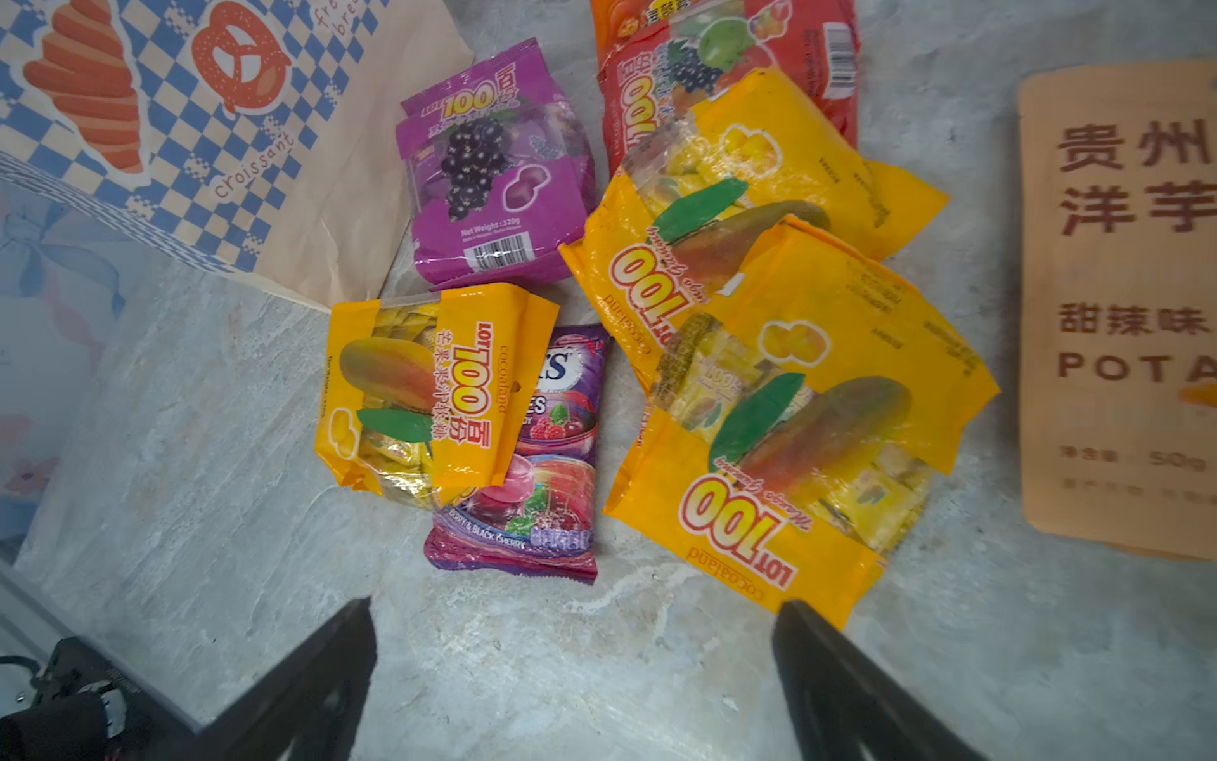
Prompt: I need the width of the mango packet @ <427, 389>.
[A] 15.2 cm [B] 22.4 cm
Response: A

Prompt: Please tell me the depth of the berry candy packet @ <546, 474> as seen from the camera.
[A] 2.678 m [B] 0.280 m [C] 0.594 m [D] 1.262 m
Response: B

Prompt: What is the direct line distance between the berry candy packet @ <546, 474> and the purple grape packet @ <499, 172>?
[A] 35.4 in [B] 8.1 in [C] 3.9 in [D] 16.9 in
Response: B

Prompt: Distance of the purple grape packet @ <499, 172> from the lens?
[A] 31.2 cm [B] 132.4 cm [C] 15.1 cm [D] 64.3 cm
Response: A

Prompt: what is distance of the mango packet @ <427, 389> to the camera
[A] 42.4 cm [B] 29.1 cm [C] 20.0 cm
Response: B

